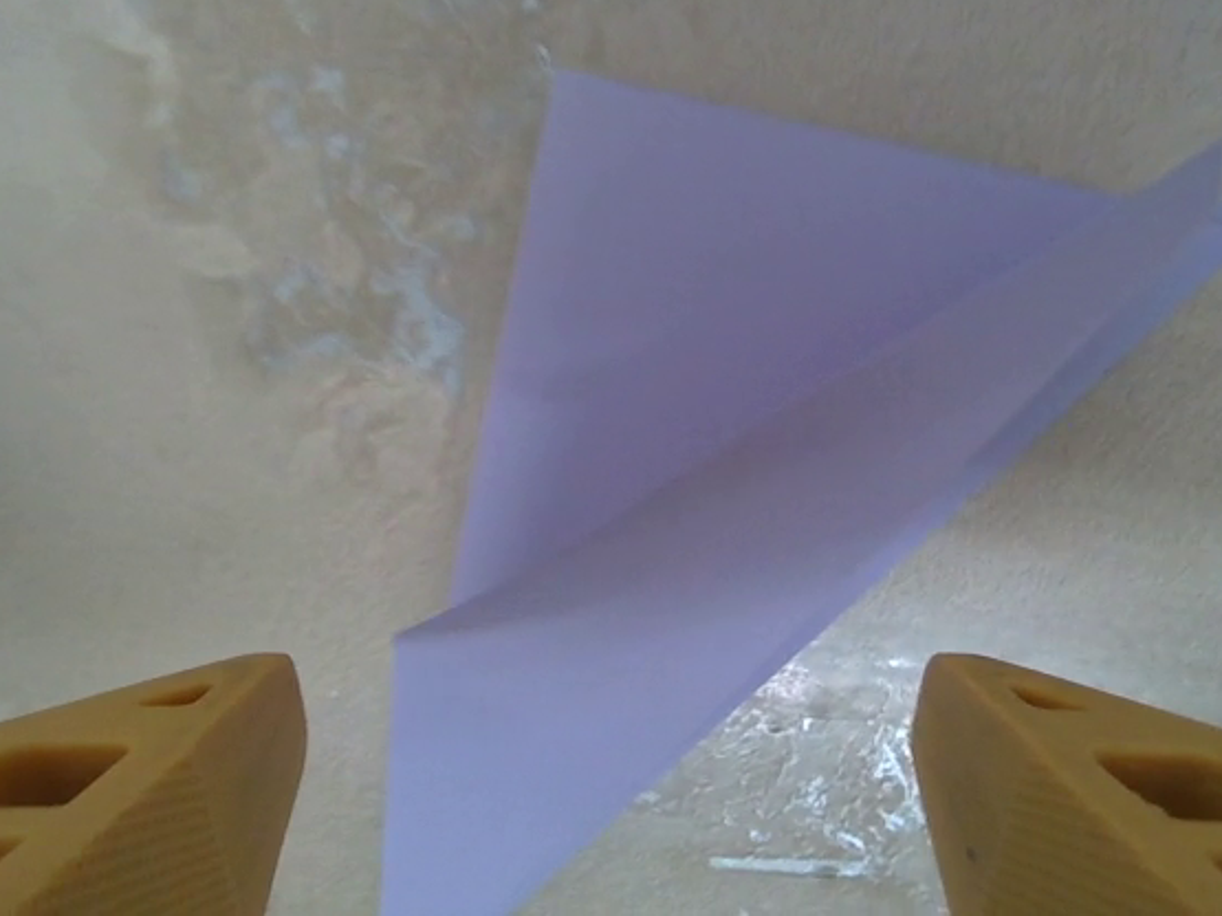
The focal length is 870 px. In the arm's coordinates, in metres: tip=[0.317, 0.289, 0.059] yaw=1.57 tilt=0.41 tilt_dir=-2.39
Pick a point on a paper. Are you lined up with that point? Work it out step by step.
Paper: pixel (789, 333)
Where the gripper would land: (695, 549)
Offset right in the image ≈ 0.013 m
Offset up in the image ≈ 0.035 m
Image right, in the arm's axes = (cos(yaw), sin(yaw)) = (cos(1.57), sin(1.57)) = (0.001, 1.000)
Image up, in the arm's axes = (-sin(yaw), cos(yaw)) = (-1.000, 0.001)
Move = offset right × image right + offset up × image up = 0.013 × (0.001, 1.000) + 0.035 × (-1.000, 0.001) = (-0.035, 0.013) m
Target = tip + move = (0.317, 0.289) + (-0.035, 0.013) = (0.282, 0.302) m
Length of the move = √((-0.035)² + 0.013²) = 0.037 m
Lined up (within 0.02 m)? 0.037 ≥ 0.02, so no
